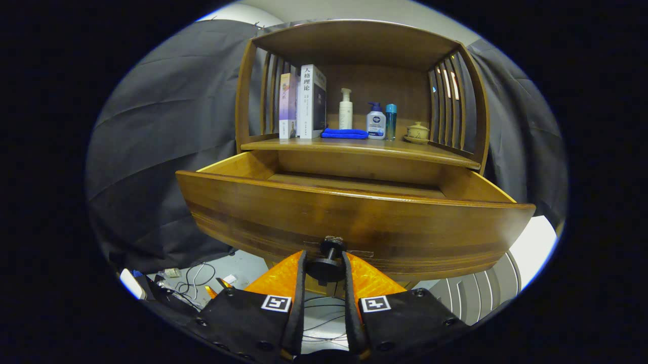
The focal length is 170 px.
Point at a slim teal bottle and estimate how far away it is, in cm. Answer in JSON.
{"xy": [391, 121], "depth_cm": 47.2}
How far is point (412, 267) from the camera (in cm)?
15.4
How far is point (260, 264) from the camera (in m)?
0.920
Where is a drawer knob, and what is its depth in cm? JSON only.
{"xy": [327, 263], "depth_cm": 11.9}
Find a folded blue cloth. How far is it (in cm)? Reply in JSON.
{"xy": [344, 131], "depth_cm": 45.4}
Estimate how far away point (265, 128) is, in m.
0.431
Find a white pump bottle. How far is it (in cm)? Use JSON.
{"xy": [346, 108], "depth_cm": 48.2}
